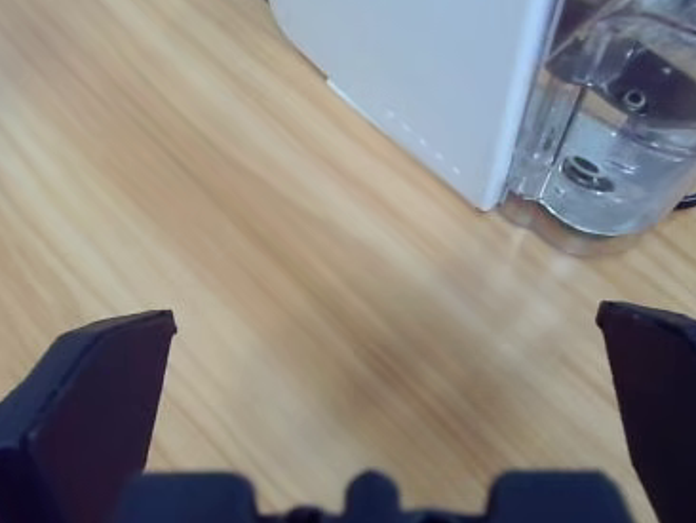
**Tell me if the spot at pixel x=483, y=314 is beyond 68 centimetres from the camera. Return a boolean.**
False

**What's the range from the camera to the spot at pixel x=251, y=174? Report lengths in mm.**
324 millimetres

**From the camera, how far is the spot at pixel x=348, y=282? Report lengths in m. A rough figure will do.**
0.29 metres

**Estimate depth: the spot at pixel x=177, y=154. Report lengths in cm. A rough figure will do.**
34 centimetres

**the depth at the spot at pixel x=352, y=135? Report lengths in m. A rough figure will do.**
0.33 metres

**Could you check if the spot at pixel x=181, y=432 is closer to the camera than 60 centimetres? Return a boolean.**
True

